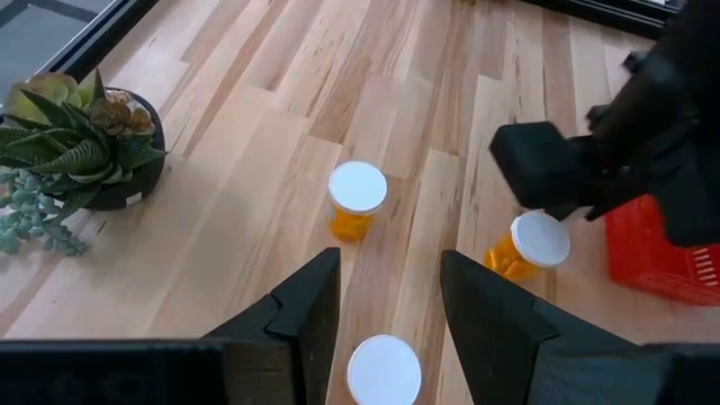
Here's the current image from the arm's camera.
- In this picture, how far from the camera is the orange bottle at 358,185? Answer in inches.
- 11.0 in
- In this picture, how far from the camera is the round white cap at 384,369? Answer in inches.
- 8.6 in
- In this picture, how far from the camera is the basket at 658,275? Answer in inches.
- 12.1 in
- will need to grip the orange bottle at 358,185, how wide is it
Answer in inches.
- 1.5 in
